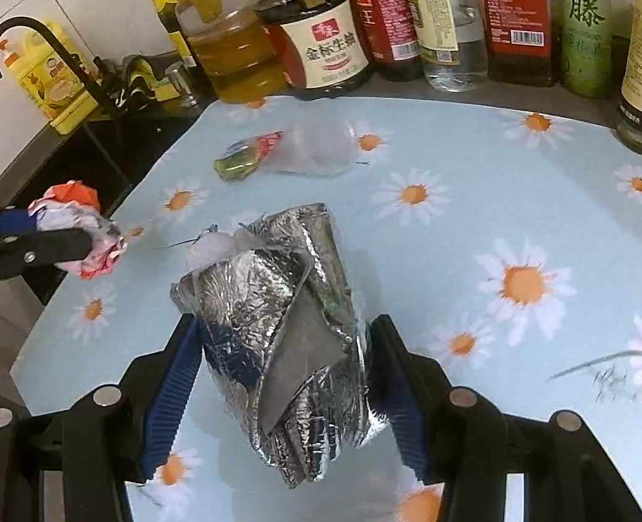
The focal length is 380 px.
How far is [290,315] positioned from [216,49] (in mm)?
401

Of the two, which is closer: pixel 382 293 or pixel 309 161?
pixel 382 293

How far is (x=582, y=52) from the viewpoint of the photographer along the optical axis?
0.242m

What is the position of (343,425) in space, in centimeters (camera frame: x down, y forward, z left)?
(4.6, 9.9, -0.7)

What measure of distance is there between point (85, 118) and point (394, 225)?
738 mm

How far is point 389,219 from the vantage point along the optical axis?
0.271 m

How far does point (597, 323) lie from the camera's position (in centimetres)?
18.0

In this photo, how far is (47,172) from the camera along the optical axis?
0.627 meters

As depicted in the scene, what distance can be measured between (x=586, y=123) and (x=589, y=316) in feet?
0.609

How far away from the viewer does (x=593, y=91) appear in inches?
10.44

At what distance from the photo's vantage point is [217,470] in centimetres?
20.0

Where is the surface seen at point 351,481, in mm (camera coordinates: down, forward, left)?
(118, 179, -19)

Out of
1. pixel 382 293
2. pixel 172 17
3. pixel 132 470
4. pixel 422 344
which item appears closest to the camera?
pixel 132 470

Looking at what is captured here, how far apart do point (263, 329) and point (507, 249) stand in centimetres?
18.8

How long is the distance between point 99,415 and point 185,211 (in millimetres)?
309

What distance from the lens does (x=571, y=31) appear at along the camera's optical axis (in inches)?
9.33

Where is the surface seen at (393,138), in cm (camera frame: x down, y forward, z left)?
(-10.7, 32.1, -6.6)

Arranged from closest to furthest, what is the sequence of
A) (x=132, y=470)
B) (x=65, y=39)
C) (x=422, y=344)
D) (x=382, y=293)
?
(x=132, y=470) → (x=422, y=344) → (x=382, y=293) → (x=65, y=39)

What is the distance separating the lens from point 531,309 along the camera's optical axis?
7.91 inches

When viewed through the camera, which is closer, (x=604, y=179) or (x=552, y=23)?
(x=604, y=179)

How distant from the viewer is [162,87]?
0.519 meters

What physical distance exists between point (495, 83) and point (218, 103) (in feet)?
1.128

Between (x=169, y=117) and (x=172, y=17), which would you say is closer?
(x=172, y=17)
